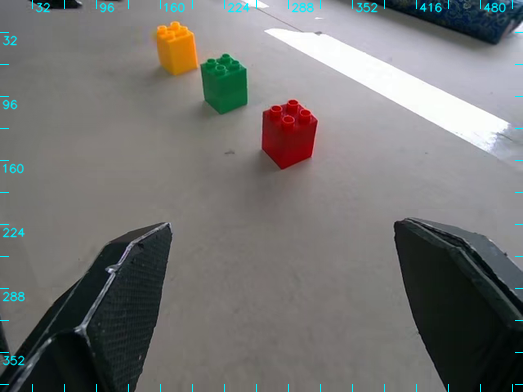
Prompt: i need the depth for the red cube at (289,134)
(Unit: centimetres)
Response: Approximately 21.5 cm

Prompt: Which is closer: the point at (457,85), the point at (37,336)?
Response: The point at (37,336)

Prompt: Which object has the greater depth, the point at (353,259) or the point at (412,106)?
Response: The point at (412,106)

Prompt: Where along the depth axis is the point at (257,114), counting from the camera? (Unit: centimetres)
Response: Approximately 27.8 cm

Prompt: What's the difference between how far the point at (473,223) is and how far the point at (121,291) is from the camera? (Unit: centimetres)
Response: Approximately 13.2 cm

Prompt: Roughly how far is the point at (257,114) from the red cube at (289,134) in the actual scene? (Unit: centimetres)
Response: Approximately 7.3 cm

